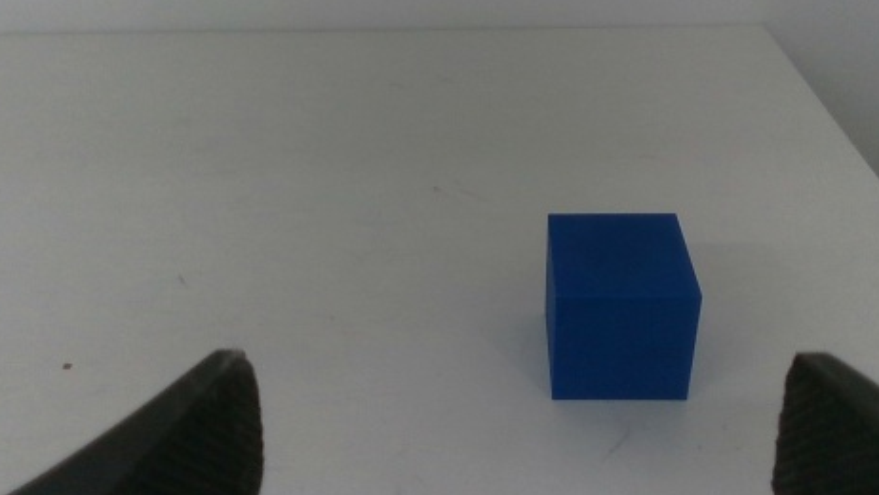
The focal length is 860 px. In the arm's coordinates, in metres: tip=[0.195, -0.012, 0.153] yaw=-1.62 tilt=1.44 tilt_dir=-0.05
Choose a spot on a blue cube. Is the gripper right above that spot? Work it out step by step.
Blue cube: at (625, 305)
Going straight down, the gripper lands: below the picture
Error right in the picture ~ 0.044 m
Error up in the picture ~ 0.152 m
Picture right, in the arm's axes = (cos(yaw), sin(yaw)) = (cos(-1.62), sin(-1.62)) = (-0.049, -0.999)
Picture up, in the arm's axes = (-sin(yaw), cos(yaw)) = (0.999, -0.049)
Move = error right * picture right + error up * picture up = 0.044 * (-0.049, -0.999) + 0.152 * (0.999, -0.049) = (0.150, -0.051) m
Target = tip + move = (0.195, -0.012) + (0.150, -0.051) = (0.345, -0.063) m
Length of the move = sqrt(0.150**2 + (-0.051)**2) = 0.158 m
Lined up (within 0.02 m)? 0.158 >= 0.02, so no
